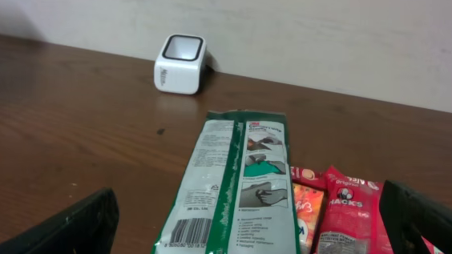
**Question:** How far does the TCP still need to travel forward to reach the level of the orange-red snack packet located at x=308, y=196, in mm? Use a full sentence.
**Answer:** Ignoring sideways offset, the orange-red snack packet located at x=308, y=196 is ahead of the fingertips along the tool axis by 148 millimetres.

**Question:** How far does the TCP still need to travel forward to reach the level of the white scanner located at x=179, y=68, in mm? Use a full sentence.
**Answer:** Ignoring sideways offset, the white scanner located at x=179, y=68 is ahead of the fingertips along the tool axis by 413 millimetres.

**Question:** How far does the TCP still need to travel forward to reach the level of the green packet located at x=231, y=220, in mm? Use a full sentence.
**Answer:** Ignoring sideways offset, the green packet located at x=231, y=220 is ahead of the fingertips along the tool axis by 115 millimetres.

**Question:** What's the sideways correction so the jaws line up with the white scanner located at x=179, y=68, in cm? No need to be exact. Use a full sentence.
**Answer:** The lateral move that lines the hand up with the white scanner located at x=179, y=68 is 13 centimetres left.

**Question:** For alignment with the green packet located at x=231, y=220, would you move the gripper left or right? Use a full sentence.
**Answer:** From the hand's current position, the green packet located at x=231, y=220 is to the left.

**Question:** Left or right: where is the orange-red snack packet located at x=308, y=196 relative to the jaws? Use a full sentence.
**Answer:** With the gripper as reference, the orange-red snack packet located at x=308, y=196 sits to the right.

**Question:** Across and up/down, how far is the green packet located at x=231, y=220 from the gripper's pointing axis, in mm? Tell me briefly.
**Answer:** The gripper should go 13 millimetres left and 132 millimetres down.

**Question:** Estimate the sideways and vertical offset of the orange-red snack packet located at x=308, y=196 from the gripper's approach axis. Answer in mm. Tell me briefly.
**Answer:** Move the gripper 70 millimetres right and 131 millimetres down.

